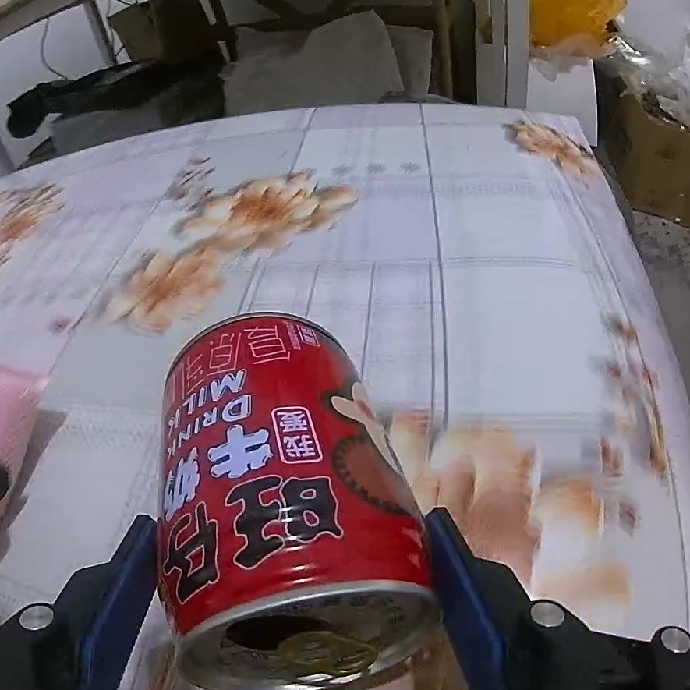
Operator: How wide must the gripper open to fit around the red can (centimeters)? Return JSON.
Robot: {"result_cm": 5.6}
